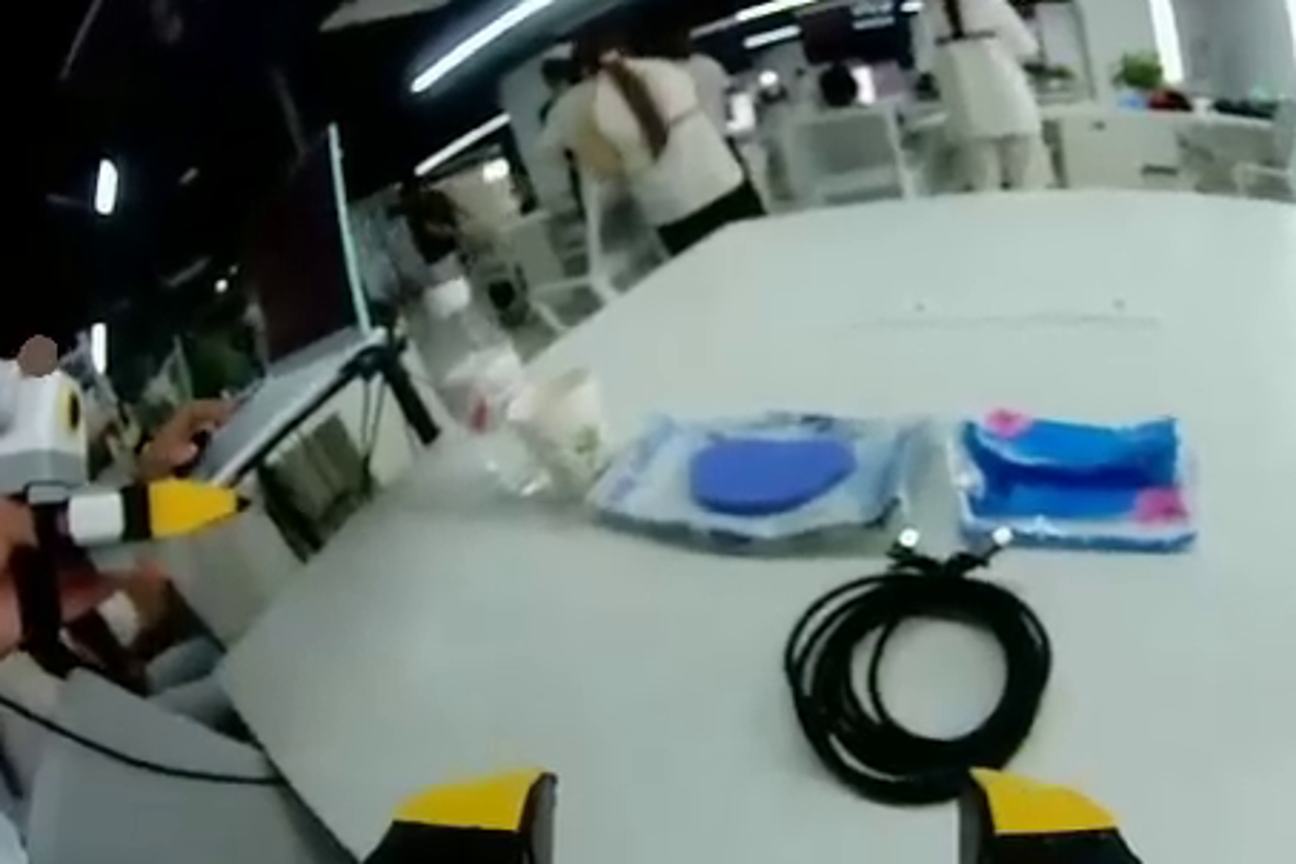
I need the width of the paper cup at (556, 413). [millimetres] about 57 mm
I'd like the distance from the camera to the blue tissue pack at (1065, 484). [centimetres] about 29 cm
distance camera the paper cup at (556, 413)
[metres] about 0.38 m
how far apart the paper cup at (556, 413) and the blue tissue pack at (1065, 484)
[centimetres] about 31 cm
